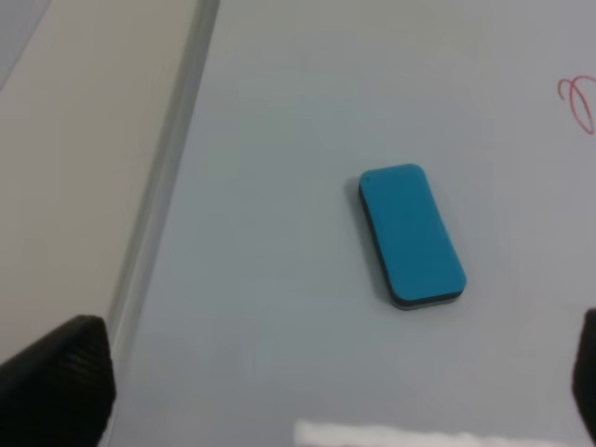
A grasp on the eraser located at x=425, y=275 requires a jaw opening of about 2.0 inches.
The actual length of the eraser located at x=425, y=275 is close to 4.2 inches.
In camera coordinates, the whiteboard located at x=270, y=331 has a depth of 15.0 inches.
From where the picture was taken, the eraser located at x=425, y=275 is about 15.0 inches away.
